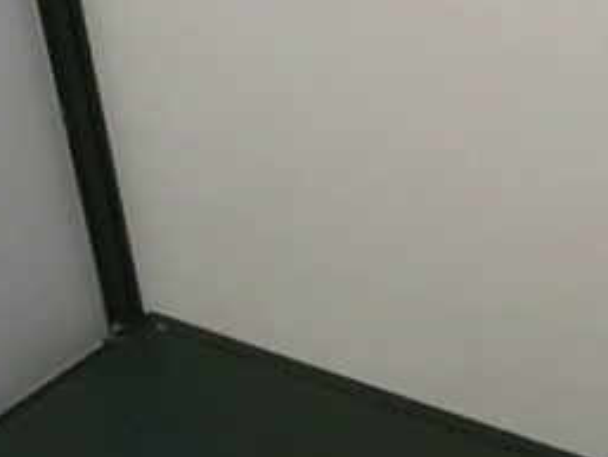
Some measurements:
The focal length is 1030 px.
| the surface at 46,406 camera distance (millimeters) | 927 |
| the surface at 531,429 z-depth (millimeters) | 840 |
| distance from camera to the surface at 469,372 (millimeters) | 853 |
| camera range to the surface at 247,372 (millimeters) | 945 |
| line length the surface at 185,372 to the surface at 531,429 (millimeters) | 321 |
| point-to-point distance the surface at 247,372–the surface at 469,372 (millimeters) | 212 |
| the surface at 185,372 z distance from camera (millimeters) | 956 |
